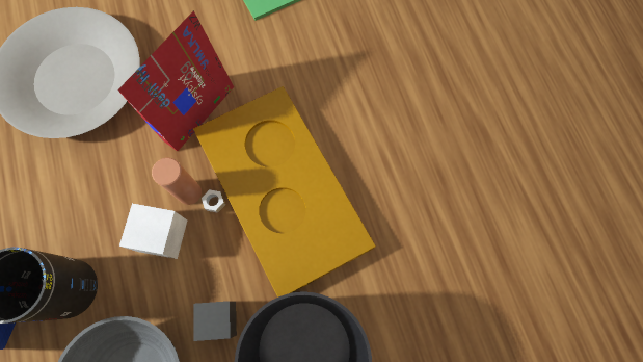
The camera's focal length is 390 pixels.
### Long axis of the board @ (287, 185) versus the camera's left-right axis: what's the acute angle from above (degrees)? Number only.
61

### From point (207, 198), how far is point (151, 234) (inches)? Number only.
2.5

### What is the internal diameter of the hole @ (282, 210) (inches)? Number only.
1.8

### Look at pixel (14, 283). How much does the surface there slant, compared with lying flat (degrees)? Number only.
90

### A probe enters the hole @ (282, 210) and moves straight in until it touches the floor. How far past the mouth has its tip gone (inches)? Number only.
0.2

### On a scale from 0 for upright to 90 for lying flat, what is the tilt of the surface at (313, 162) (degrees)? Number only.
90

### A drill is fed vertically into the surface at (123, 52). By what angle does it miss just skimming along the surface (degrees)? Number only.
62

